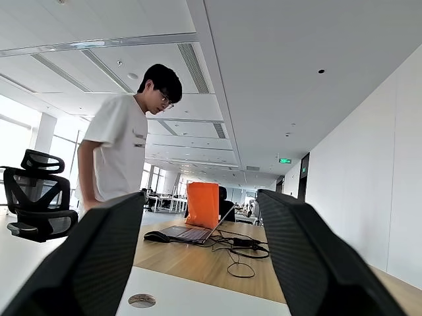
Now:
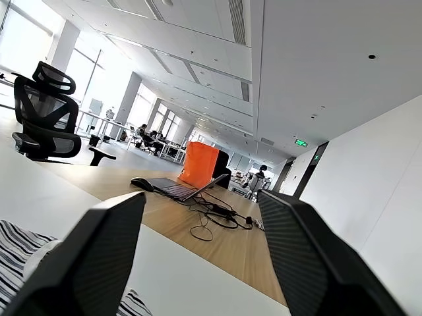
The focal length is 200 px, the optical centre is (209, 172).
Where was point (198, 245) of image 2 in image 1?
[244, 285]
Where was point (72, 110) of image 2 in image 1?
[64, 187]
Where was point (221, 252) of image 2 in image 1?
[268, 283]
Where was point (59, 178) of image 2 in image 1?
hidden
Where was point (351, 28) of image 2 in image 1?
[295, 55]
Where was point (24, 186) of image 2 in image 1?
hidden
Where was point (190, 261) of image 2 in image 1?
[246, 299]
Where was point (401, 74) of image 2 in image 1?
[350, 78]
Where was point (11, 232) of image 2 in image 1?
out of view
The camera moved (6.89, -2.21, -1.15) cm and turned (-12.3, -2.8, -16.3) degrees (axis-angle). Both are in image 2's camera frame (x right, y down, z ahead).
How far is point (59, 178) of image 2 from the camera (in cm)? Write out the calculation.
Same point in image 1: hidden, so can't triangulate
Depth ≈ 53.6 cm
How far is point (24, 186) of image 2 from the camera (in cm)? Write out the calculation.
Same point in image 1: hidden, so can't triangulate
Depth ≈ 43.5 cm
